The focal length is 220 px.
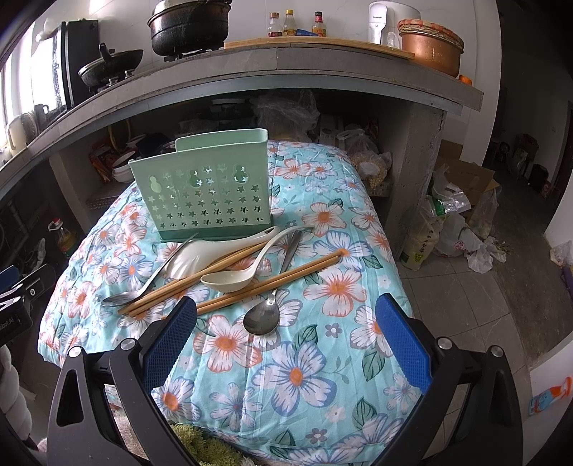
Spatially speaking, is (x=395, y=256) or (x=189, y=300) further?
(x=395, y=256)

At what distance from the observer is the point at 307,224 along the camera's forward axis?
33.4 centimetres

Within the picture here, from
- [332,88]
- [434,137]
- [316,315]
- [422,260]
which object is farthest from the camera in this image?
[422,260]

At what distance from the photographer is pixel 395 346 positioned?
81 millimetres

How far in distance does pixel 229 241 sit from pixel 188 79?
0.432 metres

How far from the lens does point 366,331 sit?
21.0cm

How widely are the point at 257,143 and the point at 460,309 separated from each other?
1024mm

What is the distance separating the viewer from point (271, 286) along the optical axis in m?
0.254

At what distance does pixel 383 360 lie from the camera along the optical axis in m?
0.182

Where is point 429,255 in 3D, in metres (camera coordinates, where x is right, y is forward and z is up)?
(0.737, 0.934, -0.092)

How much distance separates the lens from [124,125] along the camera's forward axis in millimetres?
908

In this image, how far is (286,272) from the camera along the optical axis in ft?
0.873

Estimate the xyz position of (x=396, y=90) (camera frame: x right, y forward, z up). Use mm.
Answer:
(302, 436, 393)

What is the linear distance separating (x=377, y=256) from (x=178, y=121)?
1.193 meters

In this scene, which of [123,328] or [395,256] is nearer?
[123,328]

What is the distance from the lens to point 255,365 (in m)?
0.187

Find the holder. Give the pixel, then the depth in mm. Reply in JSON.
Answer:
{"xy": [204, 194], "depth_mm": 272}

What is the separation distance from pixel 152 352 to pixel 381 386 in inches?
7.90
